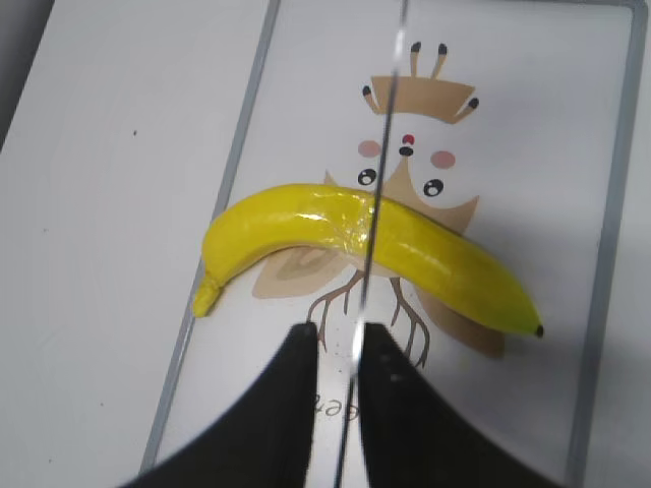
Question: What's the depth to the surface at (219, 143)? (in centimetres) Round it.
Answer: 31 centimetres

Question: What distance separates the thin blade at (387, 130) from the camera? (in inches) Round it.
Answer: 11 inches

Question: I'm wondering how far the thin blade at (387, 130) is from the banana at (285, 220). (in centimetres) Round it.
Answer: 8 centimetres

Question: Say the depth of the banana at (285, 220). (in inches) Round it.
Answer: 10 inches

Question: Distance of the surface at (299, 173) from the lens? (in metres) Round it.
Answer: 0.29 metres

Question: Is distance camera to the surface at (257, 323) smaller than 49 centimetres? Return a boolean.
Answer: true

